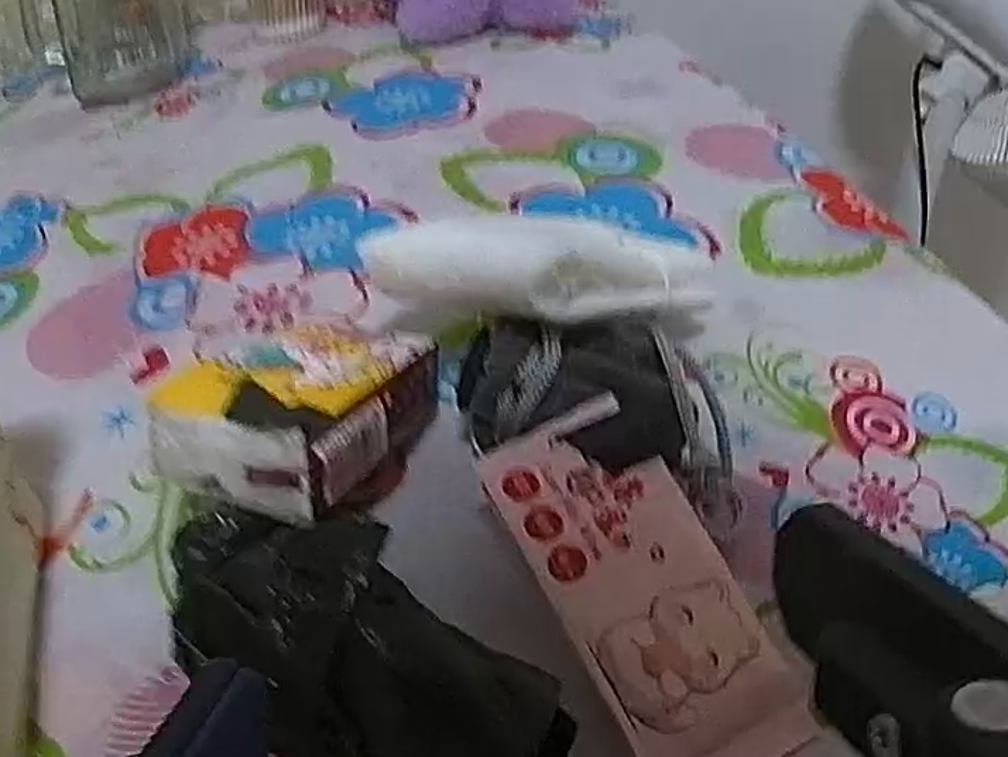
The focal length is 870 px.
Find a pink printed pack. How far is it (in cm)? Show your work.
Pixel: (651, 606)
Edges: (572, 643), (721, 558)
Span in pixels = √((721 - 572)² + (643 - 558)²) = 172 px
Physical span ≈ 3.9 cm
Depth = focal length · physical span / span in pixels = 870 · 3.9 / 172 = 19.7 cm
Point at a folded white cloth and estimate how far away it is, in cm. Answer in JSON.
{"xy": [538, 281], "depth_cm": 20.6}
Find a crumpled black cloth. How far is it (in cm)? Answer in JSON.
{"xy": [383, 677], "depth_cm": 15.9}
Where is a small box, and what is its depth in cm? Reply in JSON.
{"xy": [298, 422], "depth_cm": 19.2}
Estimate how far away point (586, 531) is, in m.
0.193
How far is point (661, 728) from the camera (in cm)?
17.7
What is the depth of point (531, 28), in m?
0.517
